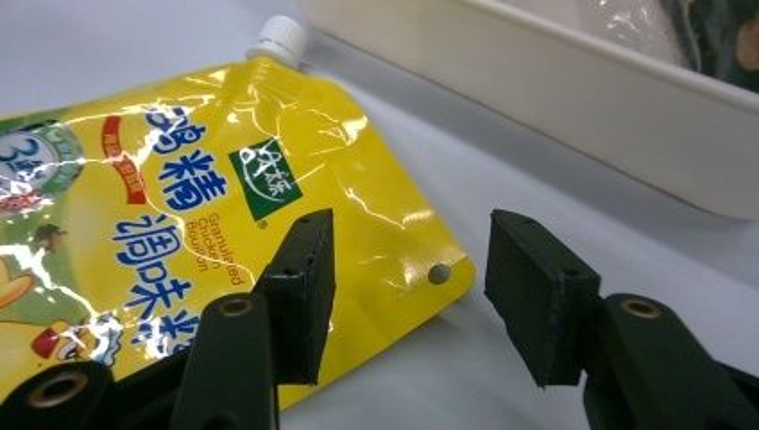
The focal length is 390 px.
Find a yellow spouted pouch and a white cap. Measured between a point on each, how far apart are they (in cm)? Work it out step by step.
Yellow spouted pouch: pixel (162, 178), depth ≈ 14.3 cm
White cap: pixel (280, 45), depth ≈ 15.9 cm
Difference across the image ≈ 6.9 cm
Depth difference = 15.9 - 14.3 = 1.6 cm
Total distance = √(difference across the image² + depth difference²) = √(6.9² + 1.6²) = 7.1 cm
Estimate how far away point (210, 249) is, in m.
0.131
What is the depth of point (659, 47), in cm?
16.7
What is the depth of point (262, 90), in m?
0.156
